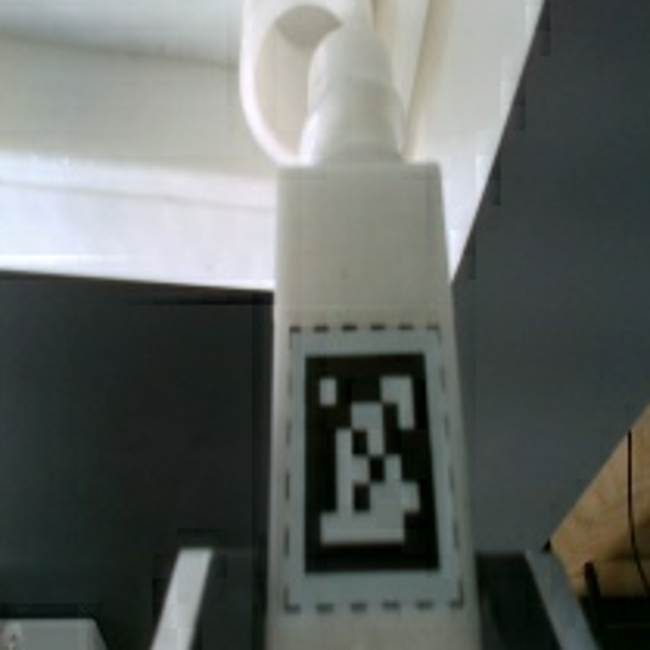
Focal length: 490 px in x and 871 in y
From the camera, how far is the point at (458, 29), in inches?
about 4 in
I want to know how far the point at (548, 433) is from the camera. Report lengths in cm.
about 27 cm
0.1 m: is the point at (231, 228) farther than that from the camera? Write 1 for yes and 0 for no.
1
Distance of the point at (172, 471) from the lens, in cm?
about 26 cm
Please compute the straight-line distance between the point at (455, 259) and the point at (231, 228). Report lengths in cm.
about 7 cm
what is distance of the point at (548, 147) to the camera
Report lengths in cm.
about 17 cm
